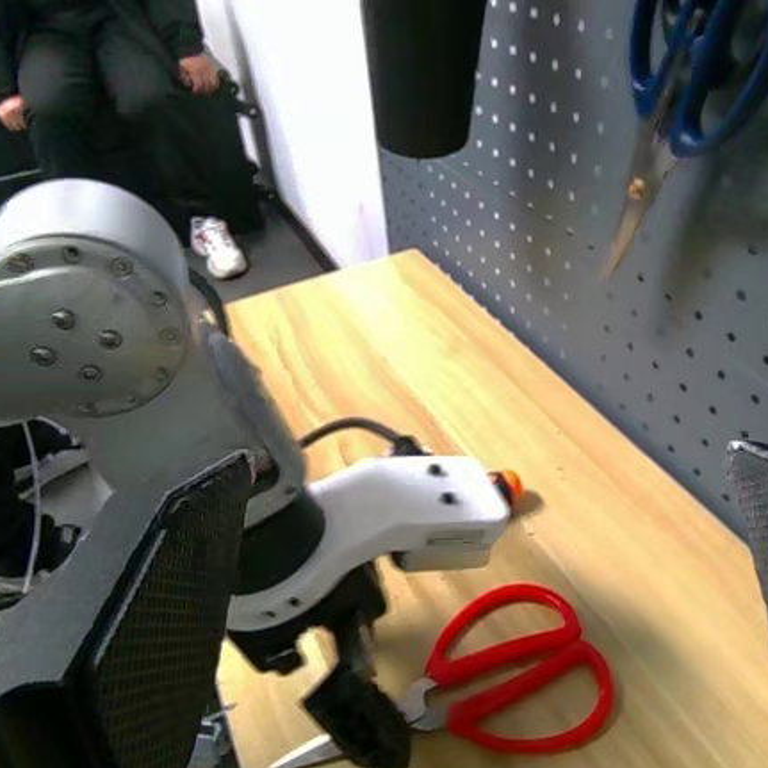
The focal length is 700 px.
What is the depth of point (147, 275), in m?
0.185
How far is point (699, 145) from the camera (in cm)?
29.9
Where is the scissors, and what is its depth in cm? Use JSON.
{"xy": [567, 651], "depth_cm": 35.3}
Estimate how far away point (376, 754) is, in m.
0.276
